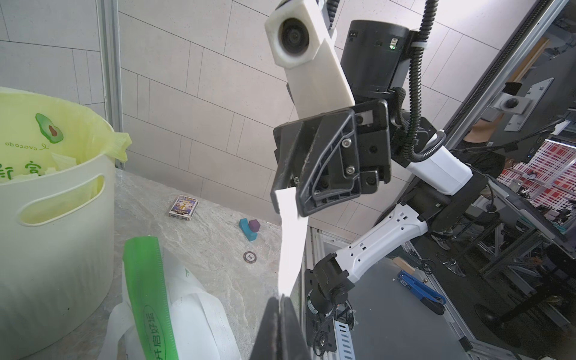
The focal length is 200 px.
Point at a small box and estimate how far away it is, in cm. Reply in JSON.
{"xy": [183, 209], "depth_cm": 62.5}
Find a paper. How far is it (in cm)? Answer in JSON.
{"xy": [295, 224], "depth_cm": 12.2}
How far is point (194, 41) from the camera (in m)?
0.555
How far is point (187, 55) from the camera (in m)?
0.572
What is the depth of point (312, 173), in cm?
13.4
